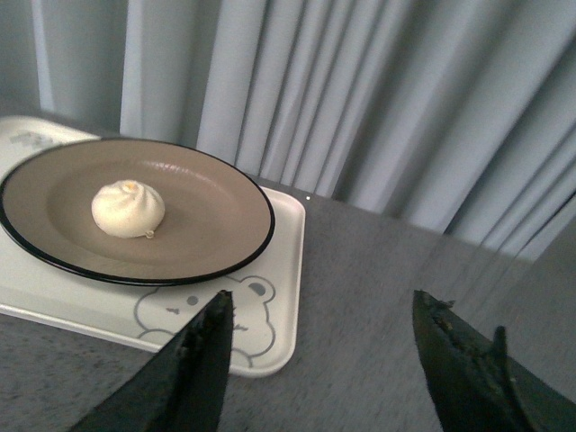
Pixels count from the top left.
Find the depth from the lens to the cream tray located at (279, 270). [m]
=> 0.365
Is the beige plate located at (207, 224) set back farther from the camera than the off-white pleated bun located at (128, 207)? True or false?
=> True.
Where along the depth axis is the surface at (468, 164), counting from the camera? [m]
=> 0.485
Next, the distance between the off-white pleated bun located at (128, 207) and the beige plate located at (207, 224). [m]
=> 0.089
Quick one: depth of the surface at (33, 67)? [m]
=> 0.485
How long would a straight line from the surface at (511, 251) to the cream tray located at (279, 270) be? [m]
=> 0.403
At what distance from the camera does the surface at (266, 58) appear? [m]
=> 0.423
